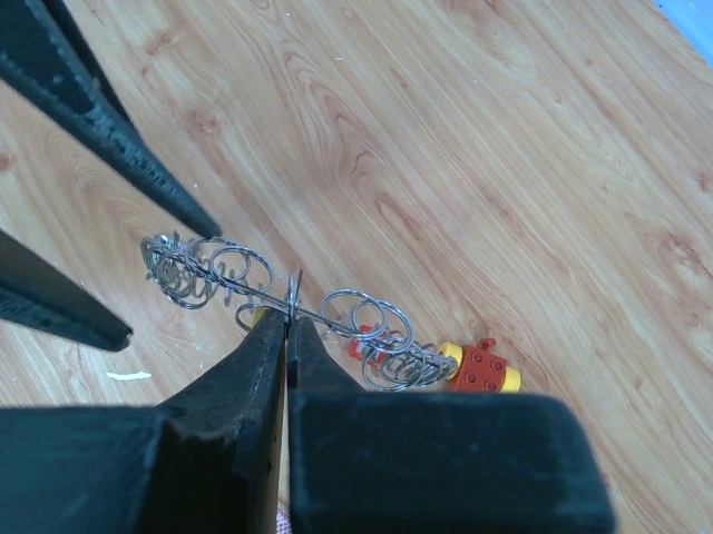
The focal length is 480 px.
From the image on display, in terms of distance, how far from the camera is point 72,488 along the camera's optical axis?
0.03m

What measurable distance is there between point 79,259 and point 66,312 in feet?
1.04

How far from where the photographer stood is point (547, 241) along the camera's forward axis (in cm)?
42.9

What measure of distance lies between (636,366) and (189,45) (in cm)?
47.2

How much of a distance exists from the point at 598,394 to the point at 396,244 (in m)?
0.20

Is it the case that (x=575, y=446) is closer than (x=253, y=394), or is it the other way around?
(x=575, y=446)

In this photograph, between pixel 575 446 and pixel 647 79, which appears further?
pixel 647 79

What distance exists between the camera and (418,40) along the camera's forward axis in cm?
44.7

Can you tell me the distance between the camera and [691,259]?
44.6cm

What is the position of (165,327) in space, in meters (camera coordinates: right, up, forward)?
(-0.151, -0.048, 0.364)

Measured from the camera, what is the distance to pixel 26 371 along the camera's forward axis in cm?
34.1

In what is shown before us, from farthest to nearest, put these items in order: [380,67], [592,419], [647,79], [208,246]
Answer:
1. [647,79]
2. [380,67]
3. [592,419]
4. [208,246]

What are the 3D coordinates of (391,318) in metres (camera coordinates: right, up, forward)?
(0.027, -0.042, 0.393)

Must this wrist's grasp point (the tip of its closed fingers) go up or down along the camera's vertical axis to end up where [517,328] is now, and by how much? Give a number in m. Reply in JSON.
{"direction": "down", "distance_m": 0.034}

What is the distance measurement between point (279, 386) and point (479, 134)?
38.7 cm

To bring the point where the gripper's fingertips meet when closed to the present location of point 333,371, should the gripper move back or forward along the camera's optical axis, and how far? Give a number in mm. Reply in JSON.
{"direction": "back", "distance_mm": 53}

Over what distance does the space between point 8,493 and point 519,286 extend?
1.375ft

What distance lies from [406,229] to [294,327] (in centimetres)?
29.1

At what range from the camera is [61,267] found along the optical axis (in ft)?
1.18

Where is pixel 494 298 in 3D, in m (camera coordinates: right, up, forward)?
(0.113, -0.026, 0.411)

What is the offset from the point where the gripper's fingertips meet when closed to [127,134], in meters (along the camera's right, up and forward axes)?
(-0.022, 0.042, -0.061)

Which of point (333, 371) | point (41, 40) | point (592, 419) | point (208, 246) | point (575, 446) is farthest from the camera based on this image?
point (592, 419)

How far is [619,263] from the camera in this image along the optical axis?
43.5 centimetres

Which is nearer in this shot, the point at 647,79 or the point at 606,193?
the point at 606,193

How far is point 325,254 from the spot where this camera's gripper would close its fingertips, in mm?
249

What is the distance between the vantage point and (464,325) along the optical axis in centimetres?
40.3

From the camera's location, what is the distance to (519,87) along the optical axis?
0.45 metres
